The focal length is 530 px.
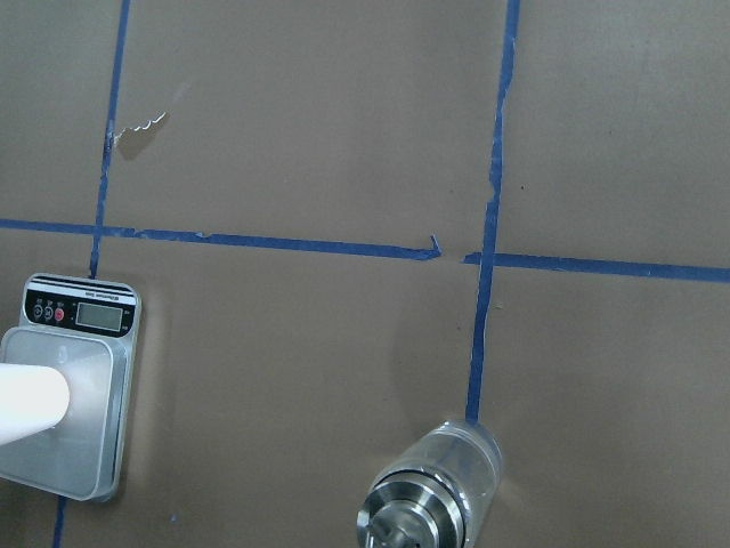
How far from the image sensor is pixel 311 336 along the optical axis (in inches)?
17.94

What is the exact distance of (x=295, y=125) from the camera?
0.48 metres

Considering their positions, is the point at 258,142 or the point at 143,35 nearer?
the point at 258,142

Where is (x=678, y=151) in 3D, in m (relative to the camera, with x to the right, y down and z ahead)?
(0.223, -0.087, 0.377)

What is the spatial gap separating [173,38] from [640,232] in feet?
1.53

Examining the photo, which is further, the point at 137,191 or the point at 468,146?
the point at 137,191

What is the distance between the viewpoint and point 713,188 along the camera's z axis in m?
0.37

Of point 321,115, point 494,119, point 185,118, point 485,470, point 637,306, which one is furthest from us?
point 185,118

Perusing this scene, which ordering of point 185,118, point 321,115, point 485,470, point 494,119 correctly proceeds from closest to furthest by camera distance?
1. point 485,470
2. point 494,119
3. point 321,115
4. point 185,118

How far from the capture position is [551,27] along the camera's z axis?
41.2 centimetres

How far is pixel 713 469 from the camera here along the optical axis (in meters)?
0.35

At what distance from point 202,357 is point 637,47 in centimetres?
44.1

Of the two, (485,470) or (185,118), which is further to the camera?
(185,118)

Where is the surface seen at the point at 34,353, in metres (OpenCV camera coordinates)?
(-0.321, 0.078, 0.509)

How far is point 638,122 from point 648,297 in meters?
0.13

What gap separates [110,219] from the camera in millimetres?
535

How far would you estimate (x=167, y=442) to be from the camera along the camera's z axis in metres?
0.49

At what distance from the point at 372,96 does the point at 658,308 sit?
281 millimetres

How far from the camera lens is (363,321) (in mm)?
442

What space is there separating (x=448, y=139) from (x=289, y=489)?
12.71 inches

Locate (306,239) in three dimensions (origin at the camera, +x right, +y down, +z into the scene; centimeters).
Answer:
(-5.3, -2.9, 46.5)

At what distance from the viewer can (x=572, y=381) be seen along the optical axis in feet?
1.27

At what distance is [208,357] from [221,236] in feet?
0.37
